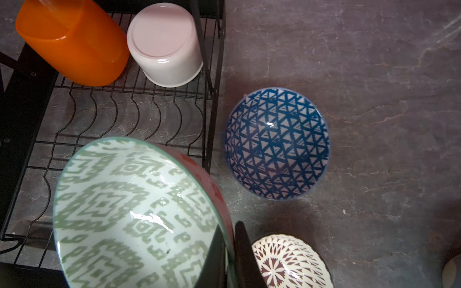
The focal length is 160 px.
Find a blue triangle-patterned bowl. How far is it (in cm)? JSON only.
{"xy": [277, 137], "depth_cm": 22.4}
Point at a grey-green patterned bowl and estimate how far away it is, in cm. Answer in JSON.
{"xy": [138, 213], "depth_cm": 13.2}
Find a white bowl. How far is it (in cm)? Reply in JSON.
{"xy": [162, 40], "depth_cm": 22.3}
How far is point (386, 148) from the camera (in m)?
0.26
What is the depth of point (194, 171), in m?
0.07
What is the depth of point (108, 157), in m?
0.10
